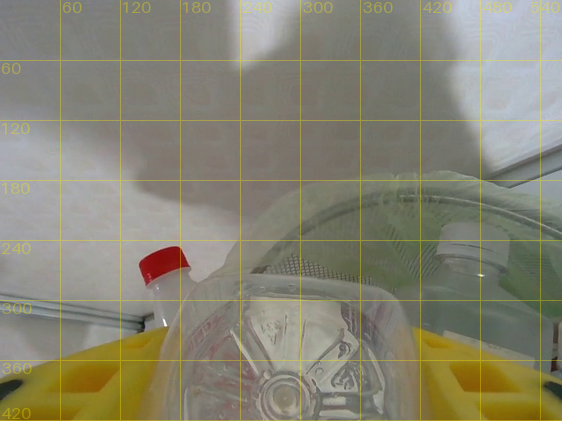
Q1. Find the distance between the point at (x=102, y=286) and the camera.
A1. approximately 71.3 centimetres

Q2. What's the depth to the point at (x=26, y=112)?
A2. approximately 30.7 centimetres

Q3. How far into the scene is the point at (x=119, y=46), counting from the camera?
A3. approximately 26.0 centimetres

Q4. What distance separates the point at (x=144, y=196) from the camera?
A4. approximately 43.0 centimetres

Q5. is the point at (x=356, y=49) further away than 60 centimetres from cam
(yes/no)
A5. no

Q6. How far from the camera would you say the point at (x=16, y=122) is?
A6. approximately 31.7 centimetres

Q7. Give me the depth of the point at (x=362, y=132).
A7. approximately 35.8 centimetres

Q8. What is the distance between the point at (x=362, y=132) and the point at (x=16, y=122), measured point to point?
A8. approximately 33.2 centimetres

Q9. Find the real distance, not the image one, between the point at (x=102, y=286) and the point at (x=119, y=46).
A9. approximately 58.7 centimetres

